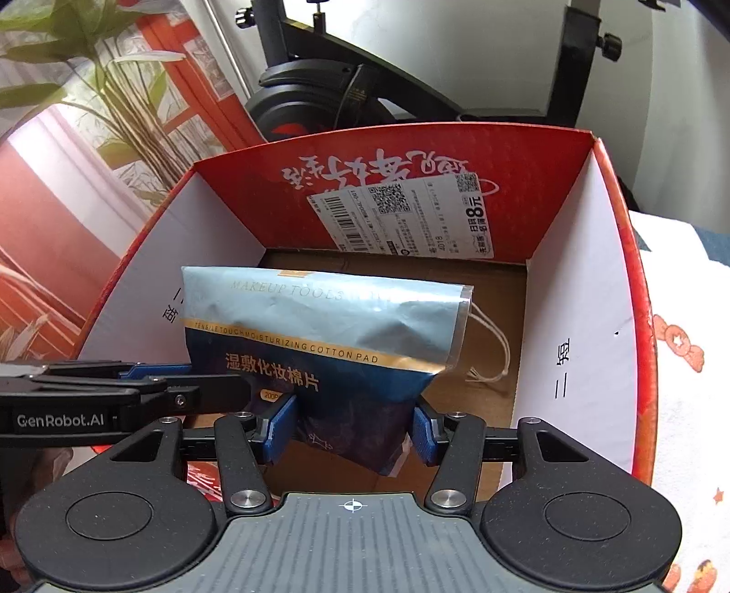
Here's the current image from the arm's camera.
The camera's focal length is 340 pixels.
> nearer the camera? pixel column 532, row 155 or pixel column 260, row 191
Pixel column 532, row 155.
> For this photo, is pixel column 303, row 99 or pixel column 488, row 370 closer to the camera?
Pixel column 488, row 370.
> I'd like the distance from the camera to pixel column 287, row 96. Answer in inches.
Roughly 25.0 in.
> Need depth of pixel column 374, row 305 from the camera. Answer in inches.
Roughly 5.2 in.
> Work out how far pixel column 260, row 191 is from pixel column 532, row 155. Answer in inches.
Roughly 8.1 in.
